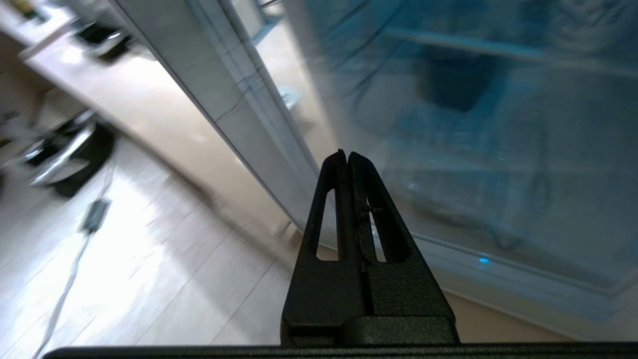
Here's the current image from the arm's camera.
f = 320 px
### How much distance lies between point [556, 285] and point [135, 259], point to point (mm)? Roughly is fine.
1954

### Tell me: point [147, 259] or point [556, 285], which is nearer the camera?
point [556, 285]

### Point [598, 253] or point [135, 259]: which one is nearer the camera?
point [598, 253]

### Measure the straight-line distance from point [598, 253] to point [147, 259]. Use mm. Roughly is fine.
1922

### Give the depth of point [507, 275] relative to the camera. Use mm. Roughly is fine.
362

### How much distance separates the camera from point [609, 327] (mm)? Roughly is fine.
293

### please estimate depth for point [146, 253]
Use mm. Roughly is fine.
1784

